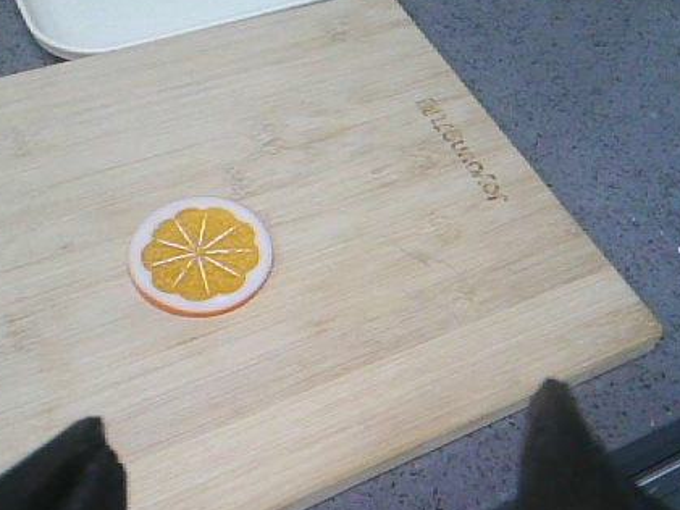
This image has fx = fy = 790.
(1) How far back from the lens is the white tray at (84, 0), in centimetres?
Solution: 42.0 centimetres.
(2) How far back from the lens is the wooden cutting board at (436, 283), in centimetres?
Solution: 32.3 centimetres.
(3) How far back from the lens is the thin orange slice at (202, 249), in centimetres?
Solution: 31.8 centimetres.
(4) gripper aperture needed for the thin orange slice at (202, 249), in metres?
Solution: 0.056 metres.
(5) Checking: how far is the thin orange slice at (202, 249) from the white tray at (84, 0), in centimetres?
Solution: 18.9 centimetres.
